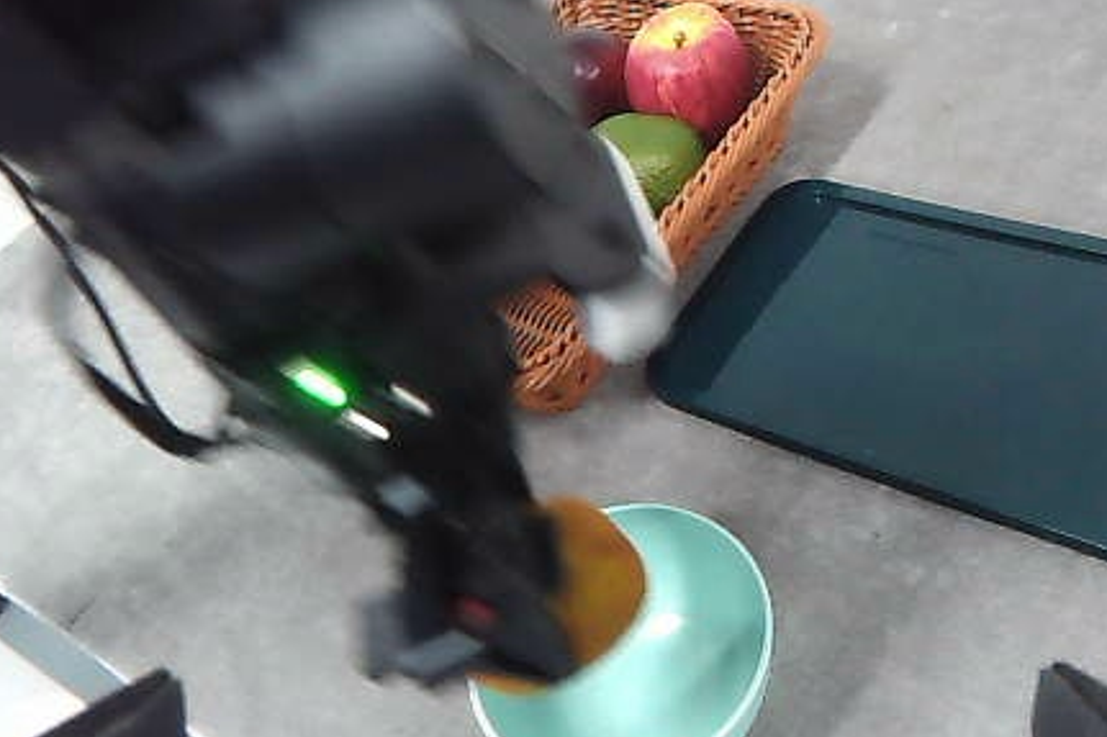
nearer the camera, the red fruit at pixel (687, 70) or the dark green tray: the dark green tray
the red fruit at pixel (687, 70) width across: 70 mm
